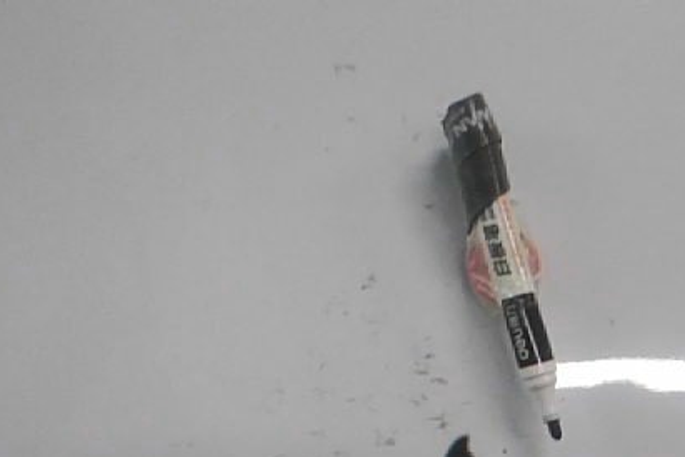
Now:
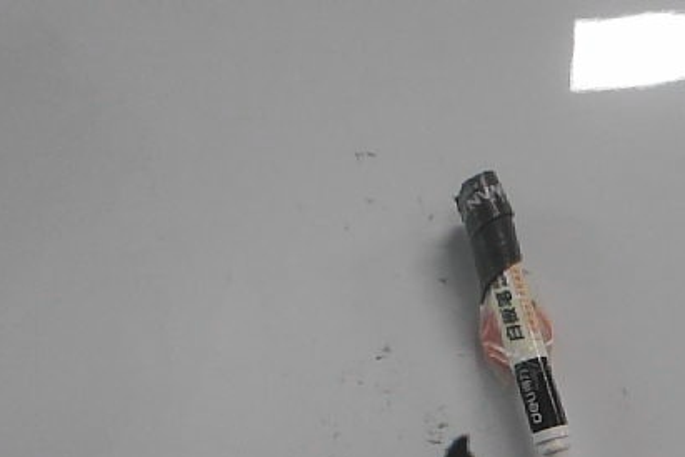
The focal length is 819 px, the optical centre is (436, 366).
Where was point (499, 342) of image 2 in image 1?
[486, 276]
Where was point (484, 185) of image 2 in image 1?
[471, 110]
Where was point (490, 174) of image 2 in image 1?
[478, 97]
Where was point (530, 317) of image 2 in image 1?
[518, 251]
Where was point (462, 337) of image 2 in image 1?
[448, 266]
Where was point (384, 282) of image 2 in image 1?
[367, 208]
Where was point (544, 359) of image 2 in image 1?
[531, 295]
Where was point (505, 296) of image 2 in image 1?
[493, 229]
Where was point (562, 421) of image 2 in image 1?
[549, 356]
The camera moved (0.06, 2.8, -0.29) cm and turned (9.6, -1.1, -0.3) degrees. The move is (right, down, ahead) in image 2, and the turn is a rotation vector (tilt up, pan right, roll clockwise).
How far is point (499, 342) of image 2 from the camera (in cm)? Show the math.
Same point in image 1: (486, 276)
Lens distortion: small
With the camera's turn undone = (486, 276) rotated by (-9.6, 1.1, 0.3) degrees = (502, 414)
Parallax in y = 414 - 342 = 72 px
Pixels from centre = 414 - 366 = 48 px
Depth = (focal length × move down - pixels from centre × move ahead) / parallax = (819 × 2.8 - 48 × (-0.29)) / 72 = (2293.2 - (-13.92)) / 72 = 2307.12 / 72 = 32.0 cm
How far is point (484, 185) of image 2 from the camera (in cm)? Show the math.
Same point in image 1: (471, 110)
Lens distortion: small
With the camera's turn undone = (471, 110) rotated by (-9.6, 1.1, 0.3) degrees = (486, 254)
Parallax in y = 254 - 185 = 69 px
Pixels from centre = 254 - 366 = -112 px
Depth = (focal length × move down - pixels from centre × move ahead) / parallax = (819 × 2.8 - (-112) × (-0.29)) / 69 = (2293.2 - 32.48) / 69 = 2260.72 / 69 = 32.8 cm
